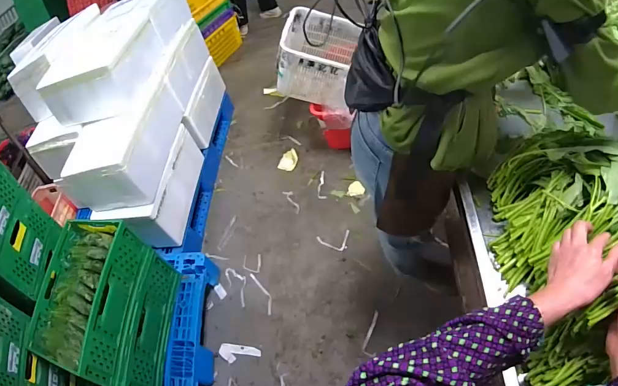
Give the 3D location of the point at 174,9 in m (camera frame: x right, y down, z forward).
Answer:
(-0.792, -0.949, 1.801)

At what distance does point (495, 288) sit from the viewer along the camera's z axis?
582 mm

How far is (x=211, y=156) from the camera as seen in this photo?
7.183ft

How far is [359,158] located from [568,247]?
472 mm

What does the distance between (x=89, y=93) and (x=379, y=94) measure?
1.39 m

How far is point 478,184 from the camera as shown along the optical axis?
73.1cm

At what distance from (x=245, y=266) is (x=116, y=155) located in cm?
76.8

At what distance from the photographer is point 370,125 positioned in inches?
27.84

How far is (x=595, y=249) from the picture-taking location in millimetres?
364

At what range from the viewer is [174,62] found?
5.940 feet

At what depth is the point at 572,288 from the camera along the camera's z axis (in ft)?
1.16

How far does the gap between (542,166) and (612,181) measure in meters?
0.19

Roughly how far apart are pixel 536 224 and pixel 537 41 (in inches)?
12.08

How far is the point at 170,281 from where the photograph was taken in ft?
5.15

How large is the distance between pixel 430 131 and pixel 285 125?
176.8cm

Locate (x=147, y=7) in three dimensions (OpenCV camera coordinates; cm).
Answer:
(-86.9, -87.2, 161.0)

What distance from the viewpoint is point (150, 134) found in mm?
1612

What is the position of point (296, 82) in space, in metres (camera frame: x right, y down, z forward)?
(-0.071, -0.527, 1.769)
